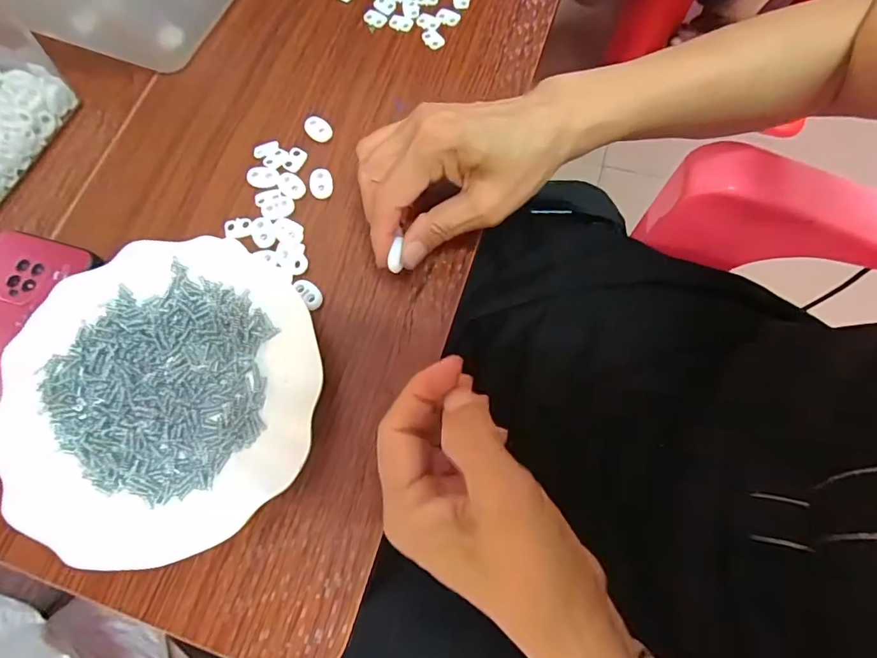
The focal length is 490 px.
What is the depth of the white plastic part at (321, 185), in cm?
34.1
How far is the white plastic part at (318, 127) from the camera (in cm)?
35.8
